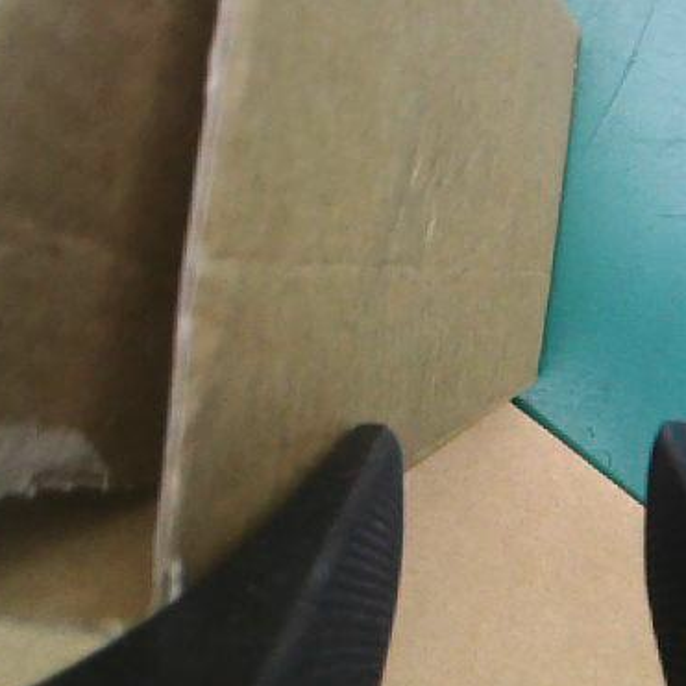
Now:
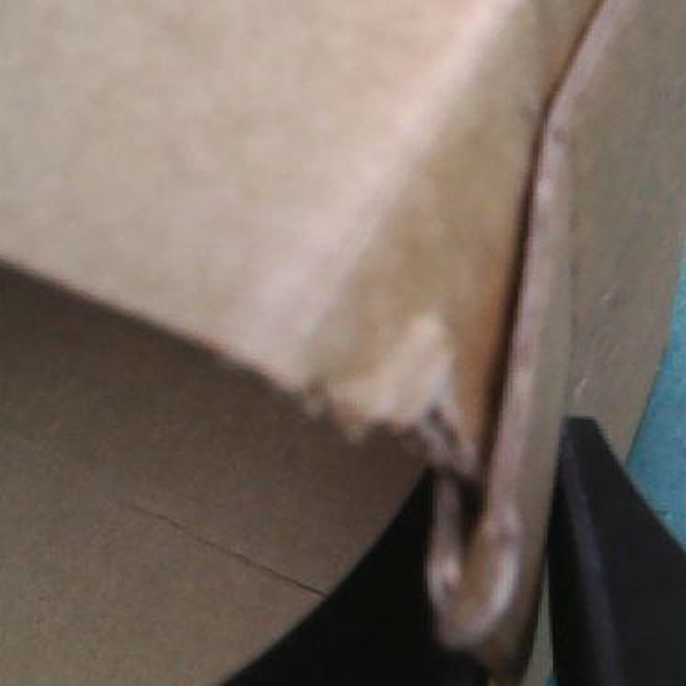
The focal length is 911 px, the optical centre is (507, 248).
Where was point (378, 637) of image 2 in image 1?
on the gripper
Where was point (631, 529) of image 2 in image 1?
on the gripper
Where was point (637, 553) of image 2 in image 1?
on the gripper
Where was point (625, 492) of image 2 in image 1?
on the gripper
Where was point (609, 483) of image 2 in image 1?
on the gripper
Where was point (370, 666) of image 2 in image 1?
on the gripper
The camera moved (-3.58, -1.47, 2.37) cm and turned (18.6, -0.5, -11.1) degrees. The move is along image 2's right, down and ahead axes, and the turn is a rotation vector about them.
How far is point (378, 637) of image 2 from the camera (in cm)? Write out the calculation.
In image 1: it moves with the camera, so can't triangulate
Estimated depth ~ 7.2 cm
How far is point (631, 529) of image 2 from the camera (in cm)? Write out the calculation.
In image 1: it moves with the camera, so can't triangulate
Estimated depth ~ 9.0 cm
